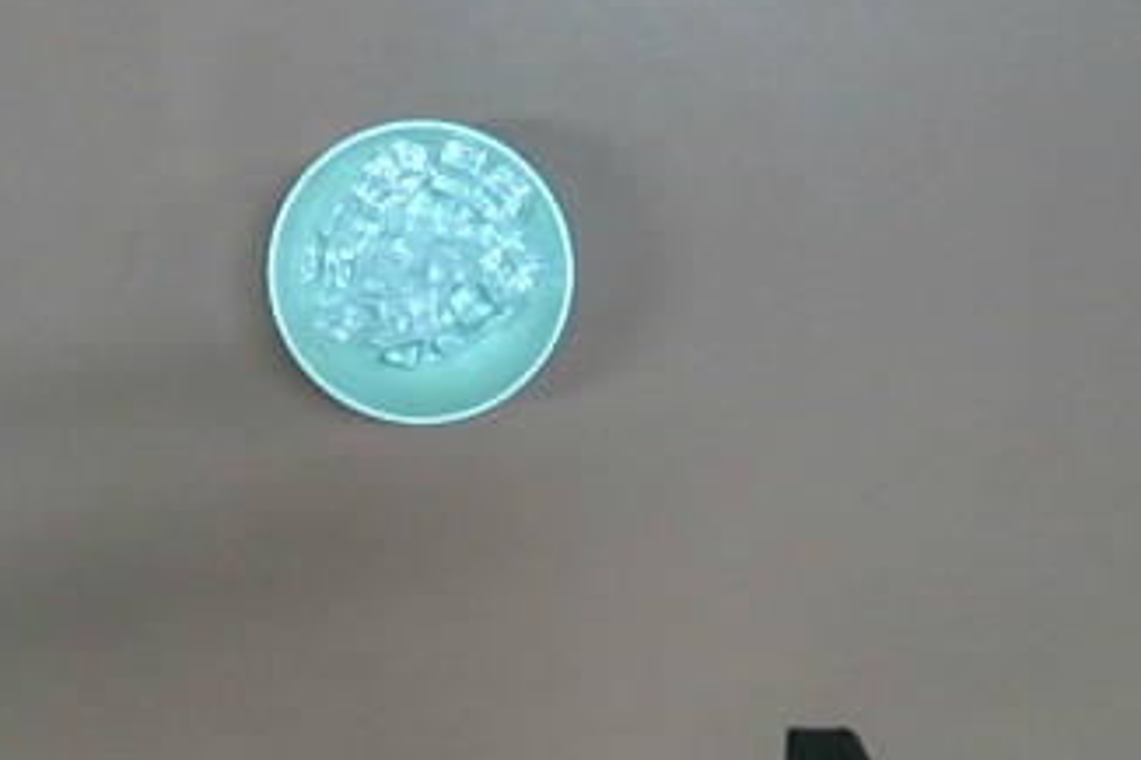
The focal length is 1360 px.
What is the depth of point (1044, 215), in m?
0.638
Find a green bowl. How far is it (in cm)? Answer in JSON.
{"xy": [463, 383], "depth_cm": 61.2}
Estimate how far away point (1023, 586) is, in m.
0.659
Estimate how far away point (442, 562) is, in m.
0.661
